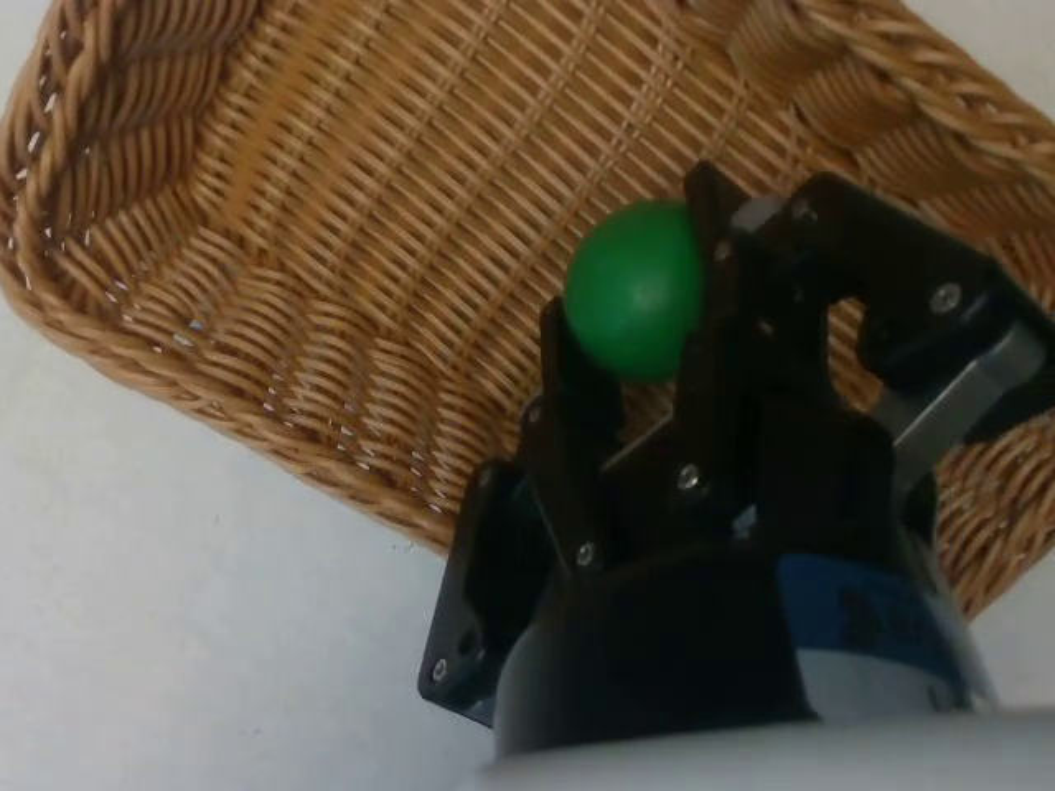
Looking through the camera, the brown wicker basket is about 12.1 in away.
